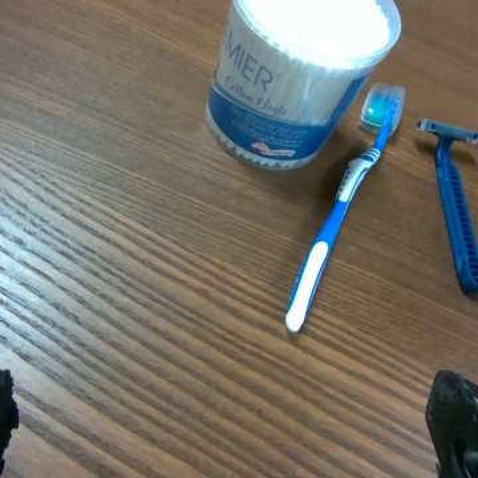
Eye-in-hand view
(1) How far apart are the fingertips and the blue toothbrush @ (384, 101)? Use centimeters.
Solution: 24.8 cm
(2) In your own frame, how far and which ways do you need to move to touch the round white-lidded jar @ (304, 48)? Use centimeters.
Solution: 3.5 cm right; 6.5 cm up; 13.0 cm forward
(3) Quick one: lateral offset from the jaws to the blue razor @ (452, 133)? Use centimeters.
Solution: 14.5 cm right
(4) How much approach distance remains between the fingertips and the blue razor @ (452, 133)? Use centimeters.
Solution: 20.4 cm
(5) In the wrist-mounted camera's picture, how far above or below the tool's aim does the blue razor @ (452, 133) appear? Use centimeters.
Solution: 1.3 cm up
